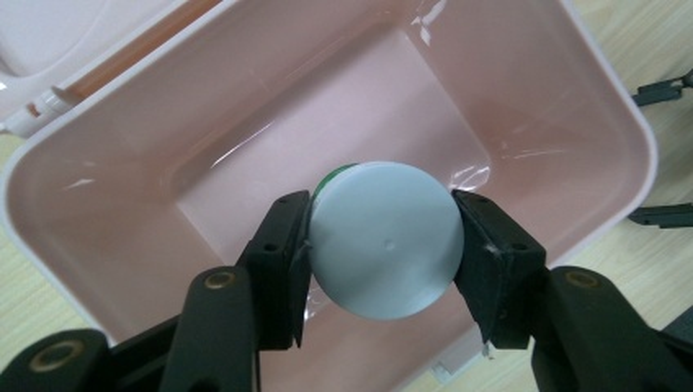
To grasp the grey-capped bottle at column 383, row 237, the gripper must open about 4.0 cm.
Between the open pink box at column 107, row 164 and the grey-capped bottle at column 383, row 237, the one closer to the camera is the grey-capped bottle.
